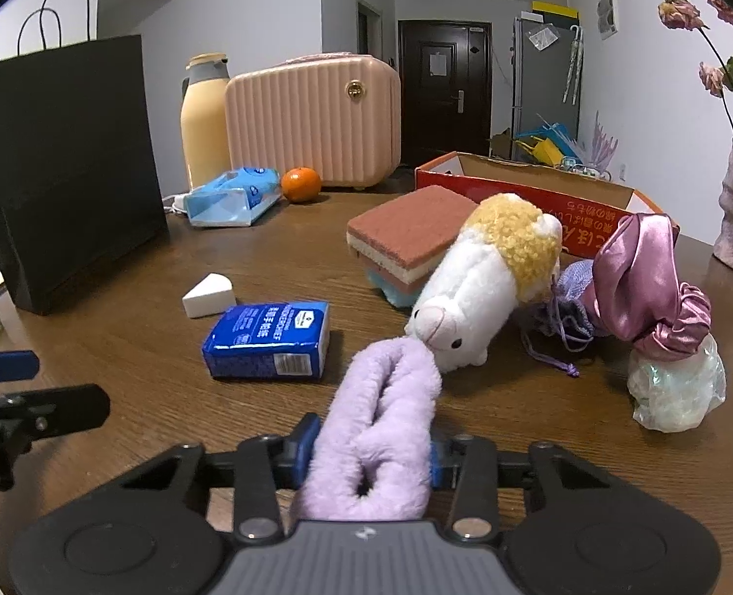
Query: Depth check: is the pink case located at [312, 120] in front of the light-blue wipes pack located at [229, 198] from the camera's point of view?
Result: No
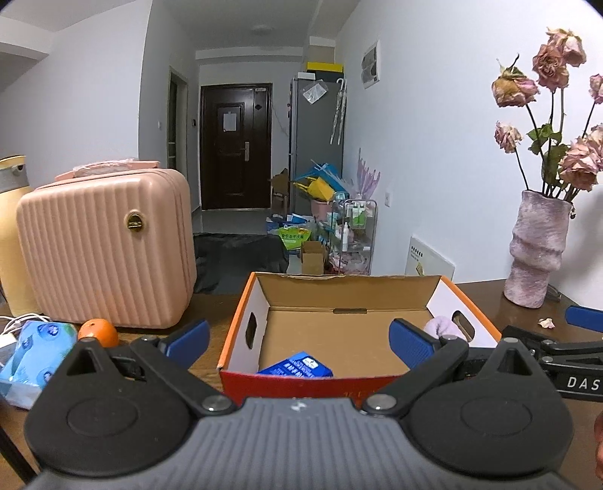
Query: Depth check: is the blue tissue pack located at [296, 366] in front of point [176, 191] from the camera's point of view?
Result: Yes
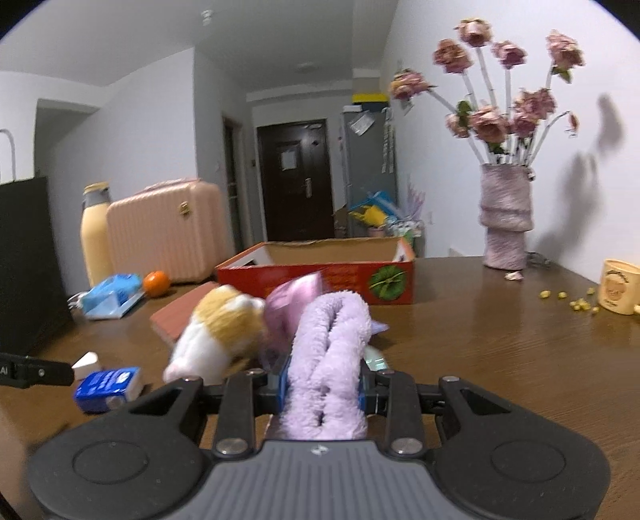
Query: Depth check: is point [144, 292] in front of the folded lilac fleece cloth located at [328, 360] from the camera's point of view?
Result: No
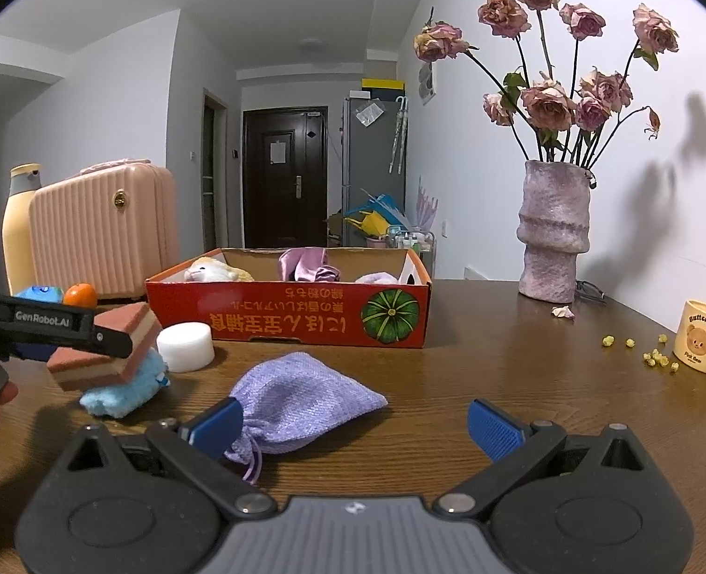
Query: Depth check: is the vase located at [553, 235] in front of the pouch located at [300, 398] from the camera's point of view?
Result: No
